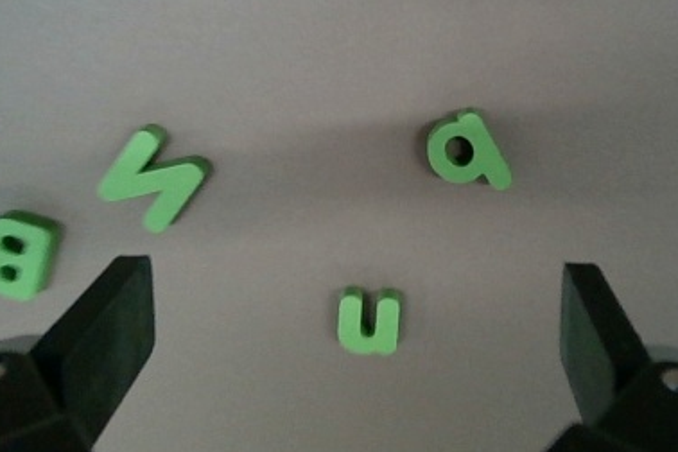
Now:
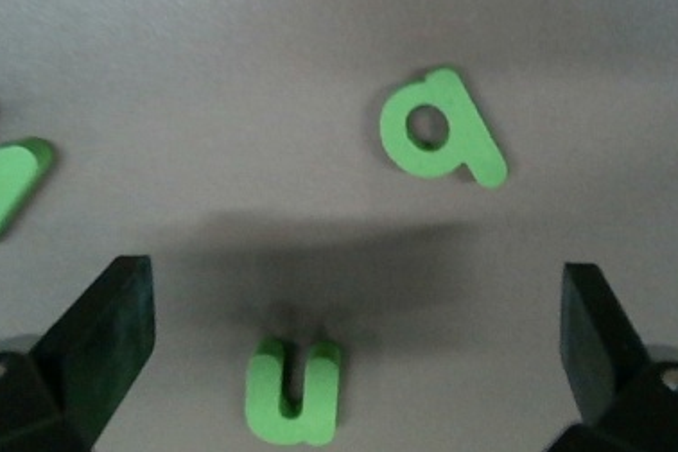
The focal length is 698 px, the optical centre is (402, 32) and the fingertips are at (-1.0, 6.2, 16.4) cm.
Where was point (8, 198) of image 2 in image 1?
[183, 196]
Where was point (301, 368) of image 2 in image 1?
[374, 305]
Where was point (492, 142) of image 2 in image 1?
[502, 161]
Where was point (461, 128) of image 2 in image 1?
[482, 151]
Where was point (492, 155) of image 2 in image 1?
[502, 169]
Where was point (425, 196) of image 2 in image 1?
[457, 194]
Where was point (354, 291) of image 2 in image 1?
[410, 256]
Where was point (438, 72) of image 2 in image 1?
[466, 115]
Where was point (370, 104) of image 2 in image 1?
[420, 134]
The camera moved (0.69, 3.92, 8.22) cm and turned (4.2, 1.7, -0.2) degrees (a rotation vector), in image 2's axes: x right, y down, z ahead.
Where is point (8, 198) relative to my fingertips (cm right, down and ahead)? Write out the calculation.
Same point in image 1: (183, 196)
Lens distortion: small
With the camera's turn undone = (183, 196) rotated by (-4.2, -1.7, 0.2) degrees = (155, 252)
Disparity in x = 155 - 8 = 147 px
Pixels from centre = 155 - 402 = -247 px
Depth = (focal length * move right - pixels from centre * move ahead) / disparity = (698 * 0.69 - (-247) * 8.22) / 147 = (481.62 - (-2030.34)) / 147 = 2511.96 / 147 = 17.1 cm
Right of the camera ~ -9.8 cm
Down from the camera ~ 4.1 cm
Offset = (right, down, depth) - fingertips = (-9.8, 4.1, 17.1) - (-1.0, 6.2, 16.4) = (-8.8, -2.1, 0.7) cm
Between the fingers? no
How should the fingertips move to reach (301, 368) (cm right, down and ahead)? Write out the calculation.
Same point in image 1: (374, 305)
Lens distortion: small
With the camera's turn undone = (374, 305) rotated by (-4.2, -1.7, 0.2) degrees = (351, 366)
Disparity in x = 351 - 301 = 50 px
Pixels from centre = 351 - 402 = -51 px
Depth = (focal length * move right - pixels from centre * move ahead) / disparity = (698 * 0.69 - (-51) * 8.22) / 50 = (481.62 - (-419.22)) / 50 = 900.84 / 50 = 18.0 cm
Right of the camera = (x - centre x) * depth / focal length = (301 - 402) * 18.0 / 698 = -2.6 cm
Down from the camera = (y - centre y) * depth / focal length = (368 - 32) * 18.0 / 698 = 8.7 cm
Offset = (right, down, depth) - fingertips = (-2.6, 8.7, 18.0) - (-1.0, 6.2, 16.4) = (-1.6, 2.5, 1.6) cm
Between the fingers? no
